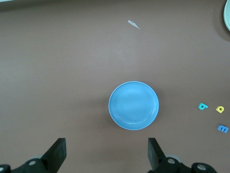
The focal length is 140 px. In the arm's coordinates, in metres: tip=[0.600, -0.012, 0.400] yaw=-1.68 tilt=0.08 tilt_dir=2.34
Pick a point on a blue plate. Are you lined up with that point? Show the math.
Blue plate: at (134, 105)
Where the gripper would land: (118, 89)
Error right in the picture ≈ 0.062 m
Error up in the picture ≈ -0.068 m
Picture right, in the arm's axes = (cos(yaw), sin(yaw)) = (cos(-1.68), sin(-1.68)) = (-0.109, -0.994)
Picture up, in the arm's axes = (-sin(yaw), cos(yaw)) = (0.994, -0.109)
Move = error right × picture right + error up × picture up = 0.062 × (-0.109, -0.994) + (-0.068) × (0.994, -0.109) = (-0.074, -0.054) m
Goal = tip + move = (0.600, -0.012) + (-0.074, -0.054) = (0.526, -0.066) m
Length of the move = √((-0.074)² + (-0.054)²) = 0.092 m
Lined up (within 0.02 m)? 0.092 ≥ 0.02, so no
